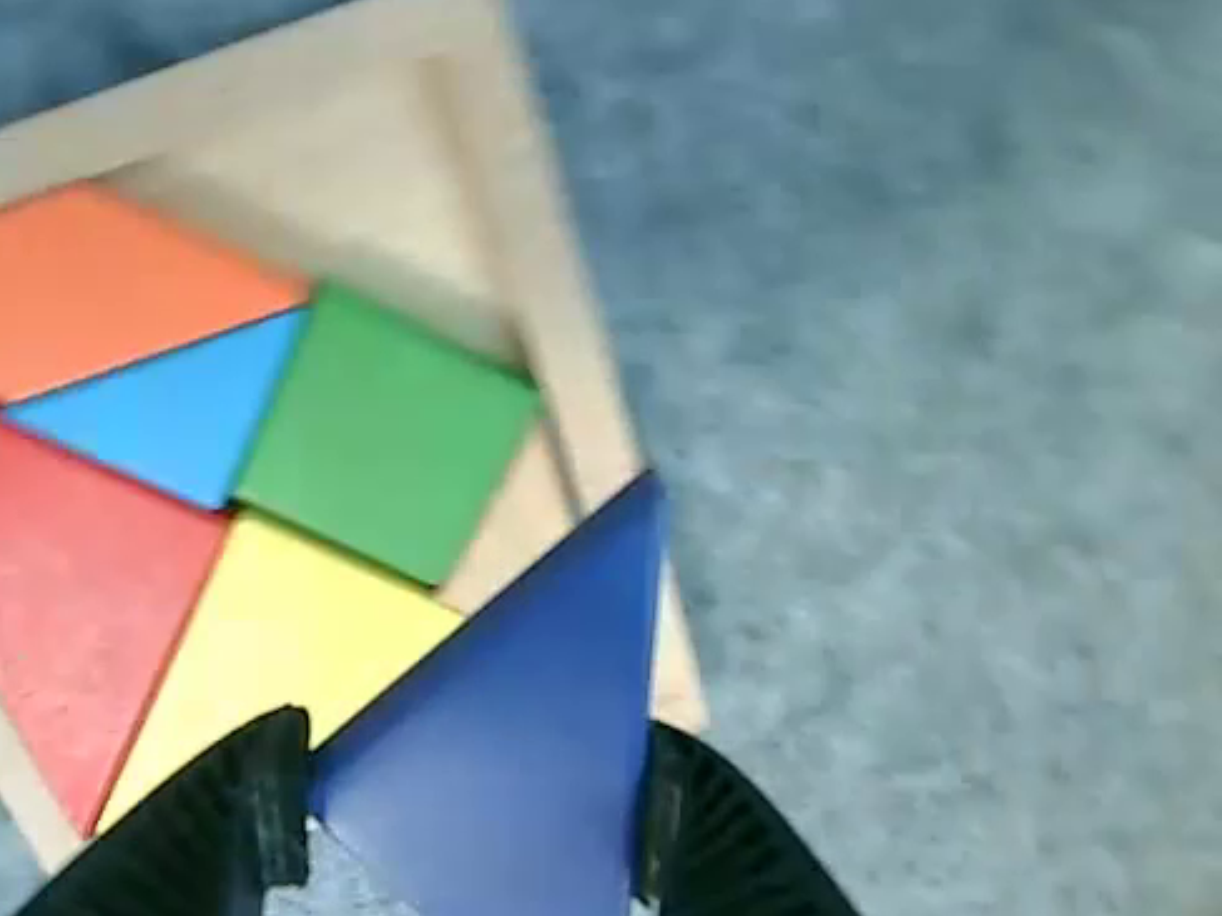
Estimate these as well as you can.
Q1. Pushing it away from the image centre, which direction does the green square go: left or right?
A1. left

Q2. Which way does the green square travel if it's shoved inward, toward the photo's middle, left or right?
A2. right

Q3. Suppose we store range-from-camera for the blue triangle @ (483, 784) and the green square. Which gets the maximum of the two ranges, the blue triangle or the green square?
A3. the green square

